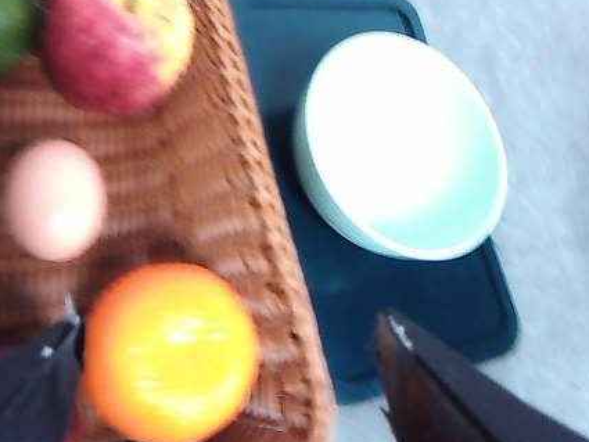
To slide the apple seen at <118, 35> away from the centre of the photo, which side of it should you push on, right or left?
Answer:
right
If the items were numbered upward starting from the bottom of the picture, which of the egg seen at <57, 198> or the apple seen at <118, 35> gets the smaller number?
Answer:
the egg
